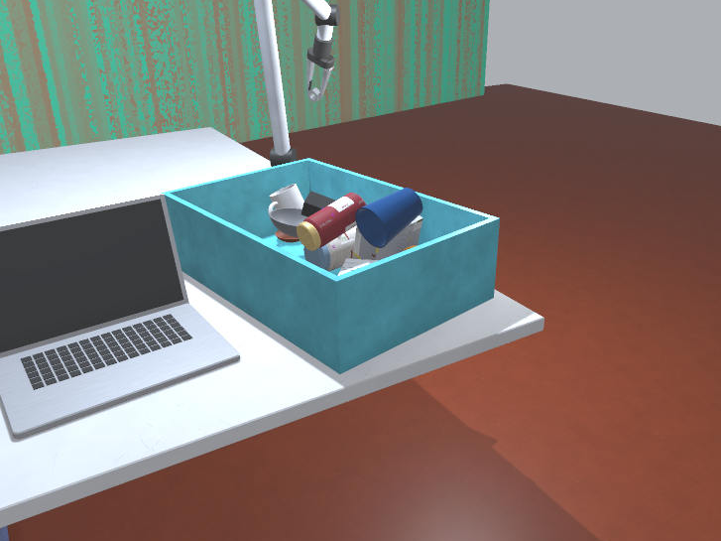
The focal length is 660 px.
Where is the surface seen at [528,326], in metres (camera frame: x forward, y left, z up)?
(1.224, -0.313, -0.104)

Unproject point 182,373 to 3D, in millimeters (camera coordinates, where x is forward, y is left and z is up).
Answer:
(1069, 289, -168)

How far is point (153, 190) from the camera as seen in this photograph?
6.549ft

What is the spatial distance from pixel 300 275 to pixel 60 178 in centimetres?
139.4

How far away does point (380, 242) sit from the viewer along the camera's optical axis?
4.179ft

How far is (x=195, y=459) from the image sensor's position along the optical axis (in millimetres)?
1804

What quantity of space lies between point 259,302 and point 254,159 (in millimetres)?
1176

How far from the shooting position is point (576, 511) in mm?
1604

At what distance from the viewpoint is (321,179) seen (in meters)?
1.619

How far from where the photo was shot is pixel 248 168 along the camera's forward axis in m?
2.194

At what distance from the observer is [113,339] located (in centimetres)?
116.8

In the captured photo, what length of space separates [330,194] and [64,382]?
0.777 m

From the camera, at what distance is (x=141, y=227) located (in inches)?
48.39

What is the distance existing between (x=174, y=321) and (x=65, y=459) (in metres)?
0.366

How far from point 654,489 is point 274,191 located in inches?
48.00

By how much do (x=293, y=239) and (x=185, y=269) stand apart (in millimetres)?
264

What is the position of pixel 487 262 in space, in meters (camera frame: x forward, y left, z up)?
(1.262, -0.244, 0.015)

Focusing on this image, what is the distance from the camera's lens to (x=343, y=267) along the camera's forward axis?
127.5 centimetres
